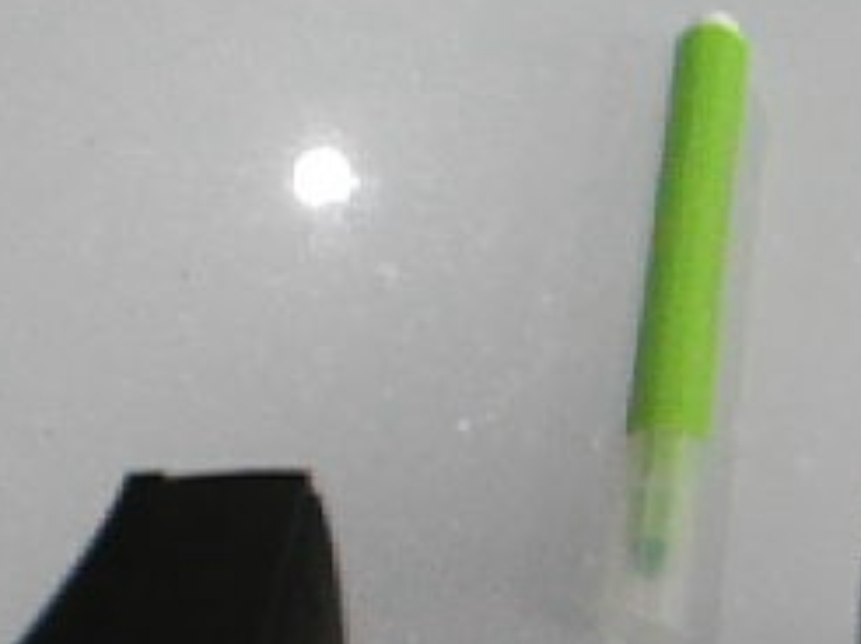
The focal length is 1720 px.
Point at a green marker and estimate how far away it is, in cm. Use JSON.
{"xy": [677, 369], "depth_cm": 32.8}
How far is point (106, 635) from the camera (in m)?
0.094
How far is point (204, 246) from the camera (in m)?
0.359
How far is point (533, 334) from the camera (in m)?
0.344
